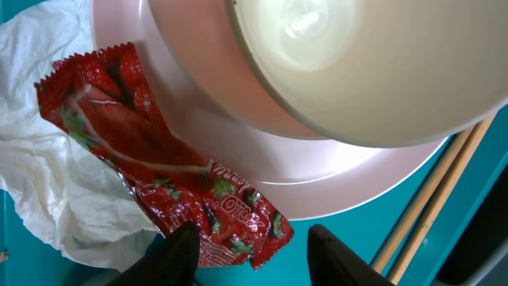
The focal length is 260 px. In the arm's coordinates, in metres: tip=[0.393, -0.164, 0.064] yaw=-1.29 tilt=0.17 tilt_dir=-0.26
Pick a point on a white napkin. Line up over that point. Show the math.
White napkin: at (44, 183)
Spot straight below the gripper: (247, 192)
Offset right in the image ≈ -0.104 m
Offset up in the image ≈ 0.002 m
Image right, in the arm's axes = (cos(yaw), sin(yaw)) = (cos(-1.29), sin(-1.29)) = (0.277, -0.961)
Image up, in the arm's axes = (-sin(yaw), cos(yaw)) = (0.961, 0.277)
Move = offset right × image right + offset up × image up = -0.104 × (0.277, -0.961) + 0.002 × (0.961, 0.277) = (-0.027, 0.100) m
Target = tip + move = (0.393, -0.164) + (-0.027, 0.100) = (0.366, -0.064) m
Length of the move = √((-0.027)² + 0.100²) = 0.104 m
Already lined up (within 0.02 m)? 0.104 ≥ 0.02, so no
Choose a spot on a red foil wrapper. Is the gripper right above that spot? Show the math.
Red foil wrapper: at (159, 175)
Spot straight below the gripper: (247, 192)
Offset right in the image ≈ -0.036 m
Offset up in the image ≈ 0.018 m
Image right, in the arm's axes = (cos(yaw), sin(yaw)) = (cos(-1.29), sin(-1.29)) = (0.277, -0.961)
Image up, in the arm's axes = (-sin(yaw), cos(yaw)) = (0.961, 0.277)
Move = offset right × image right + offset up × image up = -0.036 × (0.277, -0.961) + 0.018 × (0.961, 0.277) = (0.007, 0.040) m
Target = tip + move = (0.393, -0.164) + (0.007, 0.040) = (0.400, -0.124) m
Length of the move = √(0.007² + 0.040²) = 0.041 m
Lined up (within 0.02 m)? 0.041 ≥ 0.02, so no
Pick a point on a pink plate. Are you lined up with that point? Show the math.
Pink plate: at (333, 179)
Spot straight below the gripper: (247, 192)
Offset right in the image ≈ 0.054 m
Offset up in the image ≈ -0.007 m, ignoring height (the point only appears above the landing spot because of the viewpoint)
Image right, in the arm's axes = (cos(yaw), sin(yaw)) = (cos(-1.29), sin(-1.29)) = (0.277, -0.961)
Image up, in the arm's axes = (-sin(yaw), cos(yaw)) = (0.961, 0.277)
Move = offset right × image right + offset up × image up = 0.054 × (0.277, -0.961) + (-0.007) × (0.961, 0.277) = (0.008, -0.054) m
Target = tip + move = (0.393, -0.164) + (0.008, -0.054) = (0.401, -0.218) m
Length of the move = √(0.008² + (-0.054)²) = 0.055 m
Lined up (within 0.02 m)? 0.055 ≥ 0.02, so no
